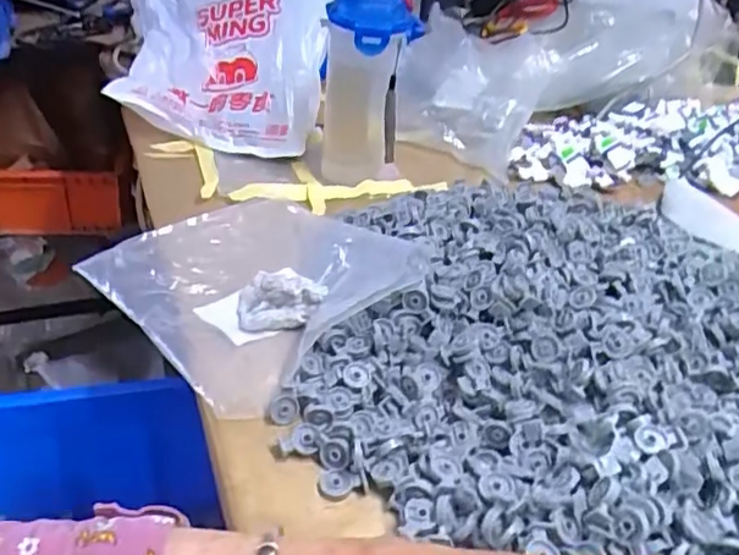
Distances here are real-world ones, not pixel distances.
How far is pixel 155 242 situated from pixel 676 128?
2.084 ft

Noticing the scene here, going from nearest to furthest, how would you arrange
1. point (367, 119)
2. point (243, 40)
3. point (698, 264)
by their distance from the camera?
point (698, 264) → point (367, 119) → point (243, 40)

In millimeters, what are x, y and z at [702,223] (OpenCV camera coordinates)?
(362, -59, 759)

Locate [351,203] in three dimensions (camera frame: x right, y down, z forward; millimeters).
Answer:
(-19, -76, 704)

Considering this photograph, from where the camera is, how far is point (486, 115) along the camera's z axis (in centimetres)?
78.9

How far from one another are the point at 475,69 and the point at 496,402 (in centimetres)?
50.0

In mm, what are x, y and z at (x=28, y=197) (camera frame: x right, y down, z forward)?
(-562, -132, 1106)

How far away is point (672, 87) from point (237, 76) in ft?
1.84

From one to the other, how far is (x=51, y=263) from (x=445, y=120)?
99.5 centimetres

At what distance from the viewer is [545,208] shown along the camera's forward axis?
0.61 metres

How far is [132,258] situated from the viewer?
56.4 centimetres

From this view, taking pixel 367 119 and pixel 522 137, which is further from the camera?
pixel 522 137

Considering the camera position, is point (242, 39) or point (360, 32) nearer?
point (360, 32)

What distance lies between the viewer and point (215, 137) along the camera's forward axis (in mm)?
738

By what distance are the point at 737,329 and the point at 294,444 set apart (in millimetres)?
350

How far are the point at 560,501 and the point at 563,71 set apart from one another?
1.997ft

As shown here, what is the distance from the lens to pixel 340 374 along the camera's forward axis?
18.56 inches

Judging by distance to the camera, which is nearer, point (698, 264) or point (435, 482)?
point (435, 482)

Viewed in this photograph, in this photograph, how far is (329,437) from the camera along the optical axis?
0.43m

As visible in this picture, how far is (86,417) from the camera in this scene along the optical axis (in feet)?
2.45

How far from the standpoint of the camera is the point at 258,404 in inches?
18.08

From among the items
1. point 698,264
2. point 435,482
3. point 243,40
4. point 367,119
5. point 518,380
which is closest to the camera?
point 435,482

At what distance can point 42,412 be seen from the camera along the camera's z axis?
0.73m
